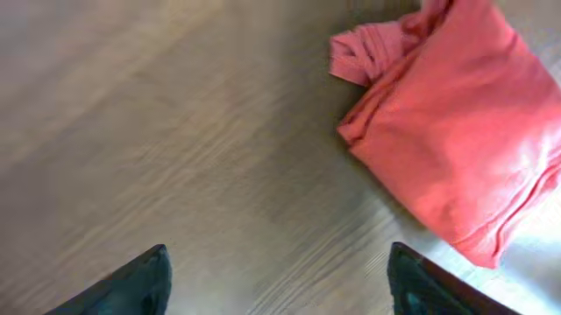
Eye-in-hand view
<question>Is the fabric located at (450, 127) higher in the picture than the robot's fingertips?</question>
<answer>Yes.</answer>
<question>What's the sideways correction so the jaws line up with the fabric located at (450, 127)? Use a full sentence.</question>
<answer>The arm's lateral step to align the jaws with the fabric located at (450, 127) is 14.8 cm right.</answer>
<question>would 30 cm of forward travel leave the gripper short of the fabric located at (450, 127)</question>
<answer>no</answer>
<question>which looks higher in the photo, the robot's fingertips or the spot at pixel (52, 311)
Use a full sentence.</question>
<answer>In the photo, the robot's fingertips appear higher than the spot at pixel (52, 311).</answer>
